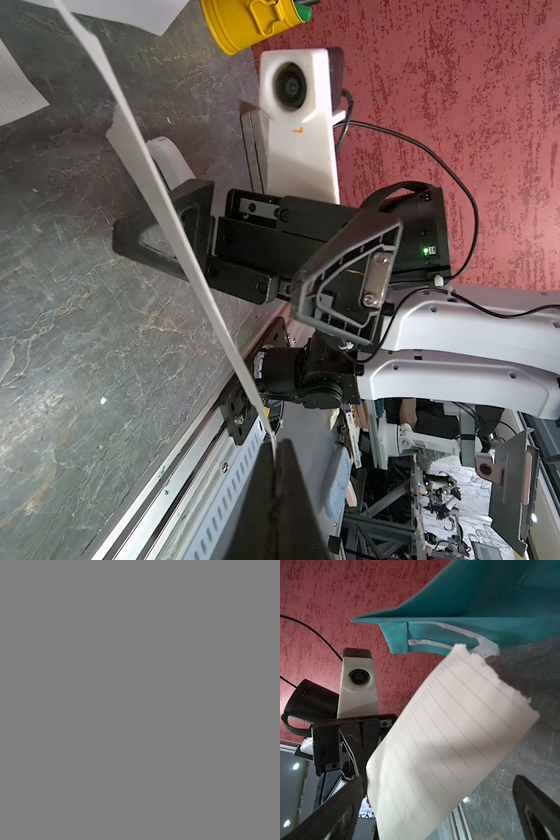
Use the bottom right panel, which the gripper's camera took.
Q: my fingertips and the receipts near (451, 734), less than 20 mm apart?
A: No
